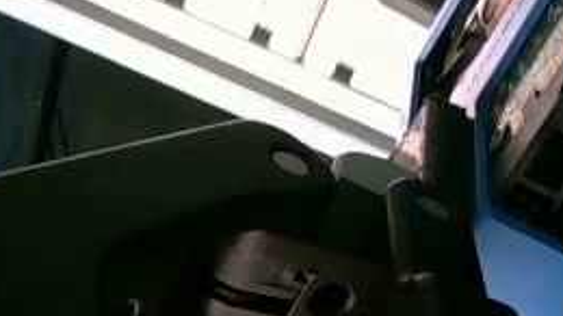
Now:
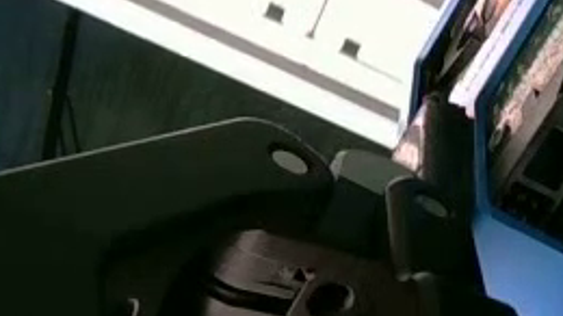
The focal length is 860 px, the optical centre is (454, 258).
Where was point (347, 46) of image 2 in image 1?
[339, 71]
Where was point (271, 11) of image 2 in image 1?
[257, 35]
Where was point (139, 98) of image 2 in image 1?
[132, 107]
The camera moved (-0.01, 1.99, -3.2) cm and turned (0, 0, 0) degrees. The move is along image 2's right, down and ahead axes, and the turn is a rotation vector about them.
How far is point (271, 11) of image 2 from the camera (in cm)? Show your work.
Match in image 1: (257, 35)
Lens distortion: small
Without the rotation = (257, 35) rotated by (0, 0, 0) degrees = (257, 35)
Parallax in y = 35 - 11 = 24 px
Pixels from centre = 35 - 258 = -223 px
Depth = (focal length * move down - pixels from centre * move ahead) / parallax = (860 * 1.99 - (-223) * (-3.2)) / 24 = (1711.4 - 713.6) / 24 = 997.8 / 24 = 41.6 cm
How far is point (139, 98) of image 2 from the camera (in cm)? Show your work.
Match in image 1: (132, 107)
Lens distortion: small
Without the rotation = (132, 107) rotated by (0, 0, 0) degrees = (132, 107)
Parallax in y = 107 - 98 = 9 px, too small to triangulate
Estimated depth ≈ 131.5 cm
